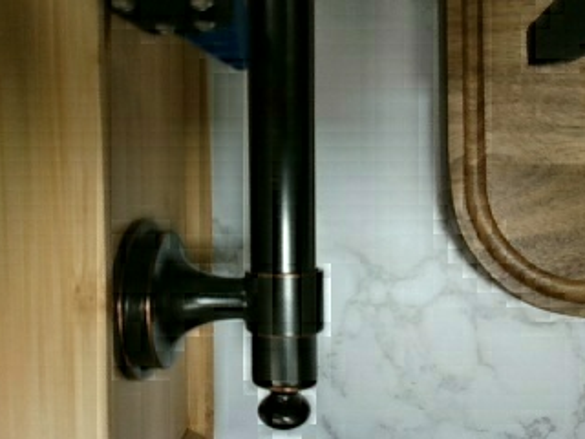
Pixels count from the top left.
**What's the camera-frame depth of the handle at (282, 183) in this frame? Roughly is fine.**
about 173 mm

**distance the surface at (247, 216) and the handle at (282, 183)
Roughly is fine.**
about 91 mm

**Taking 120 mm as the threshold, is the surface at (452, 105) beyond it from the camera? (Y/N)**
Y

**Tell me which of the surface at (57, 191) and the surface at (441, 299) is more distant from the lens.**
the surface at (441, 299)

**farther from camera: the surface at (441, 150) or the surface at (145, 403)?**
the surface at (441, 150)

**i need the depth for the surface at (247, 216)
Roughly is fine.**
about 262 mm

